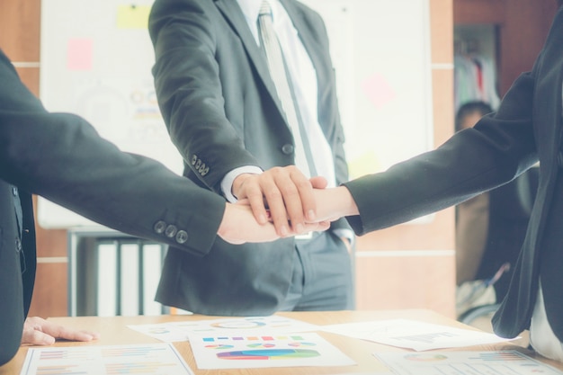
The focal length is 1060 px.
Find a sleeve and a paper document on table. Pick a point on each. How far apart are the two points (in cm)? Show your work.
Sleeve: pixel (452, 166), depth: about 167.3 cm
Paper document on table: pixel (413, 334), depth: about 170.2 cm
Offset in the image plane: about 27.4 cm
Depth offset = 170.2 - 167.3 = 2.9 cm
Distance = sqrt(offset in the image plane^2 + depth offset^2) = sqrt(27.4^2 + 2.9^2) = 27.6 cm
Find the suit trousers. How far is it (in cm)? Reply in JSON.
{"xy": [320, 275], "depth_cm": 208.4}
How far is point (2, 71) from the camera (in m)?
1.396
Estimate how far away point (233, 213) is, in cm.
167.9
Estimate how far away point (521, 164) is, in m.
1.676
